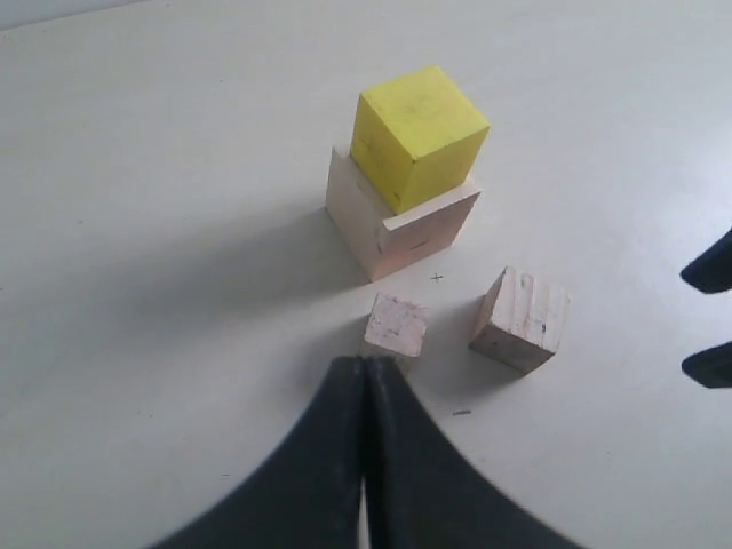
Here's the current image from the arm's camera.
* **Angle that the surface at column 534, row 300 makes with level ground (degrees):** 3 degrees
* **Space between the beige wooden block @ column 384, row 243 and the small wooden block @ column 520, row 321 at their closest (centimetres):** 4.7 centimetres
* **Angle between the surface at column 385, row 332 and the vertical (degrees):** 89 degrees
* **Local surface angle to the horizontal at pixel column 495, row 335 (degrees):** 89 degrees
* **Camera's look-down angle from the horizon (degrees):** 62 degrees
